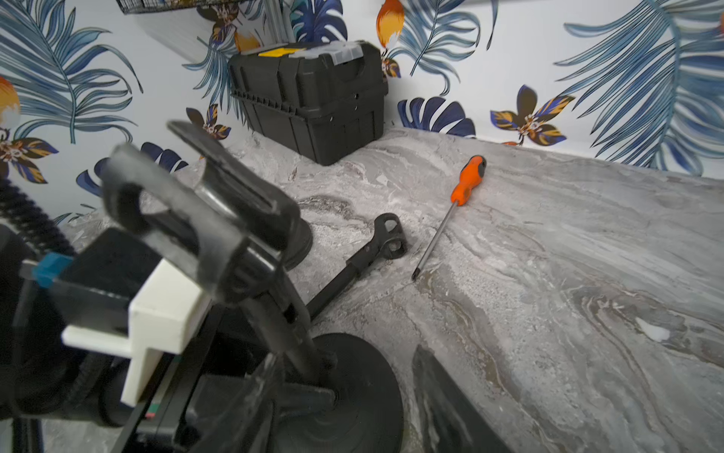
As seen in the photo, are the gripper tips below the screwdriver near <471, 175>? Yes.
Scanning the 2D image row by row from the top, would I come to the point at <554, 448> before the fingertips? No.
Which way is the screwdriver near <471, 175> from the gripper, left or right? Right.
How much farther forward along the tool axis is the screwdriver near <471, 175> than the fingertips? ~0.325 m.
